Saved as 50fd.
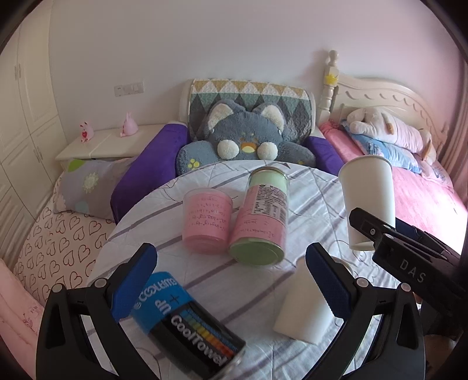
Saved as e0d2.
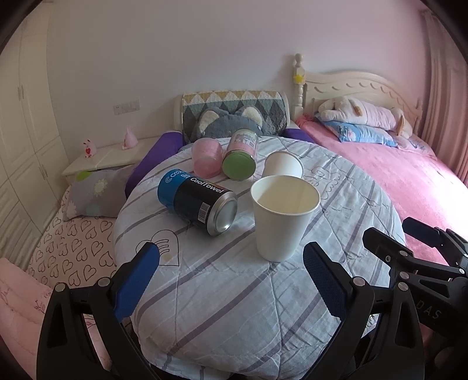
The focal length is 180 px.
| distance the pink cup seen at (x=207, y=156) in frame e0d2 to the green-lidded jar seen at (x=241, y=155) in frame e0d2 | 6.6 cm |
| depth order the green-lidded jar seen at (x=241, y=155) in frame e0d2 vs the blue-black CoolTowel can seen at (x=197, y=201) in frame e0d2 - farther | the green-lidded jar |
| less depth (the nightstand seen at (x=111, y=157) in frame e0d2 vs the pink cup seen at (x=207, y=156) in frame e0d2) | the pink cup |
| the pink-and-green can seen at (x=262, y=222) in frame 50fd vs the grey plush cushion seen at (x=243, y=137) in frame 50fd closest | the pink-and-green can |
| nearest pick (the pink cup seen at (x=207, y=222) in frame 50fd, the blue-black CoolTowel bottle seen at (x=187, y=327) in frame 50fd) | the blue-black CoolTowel bottle |
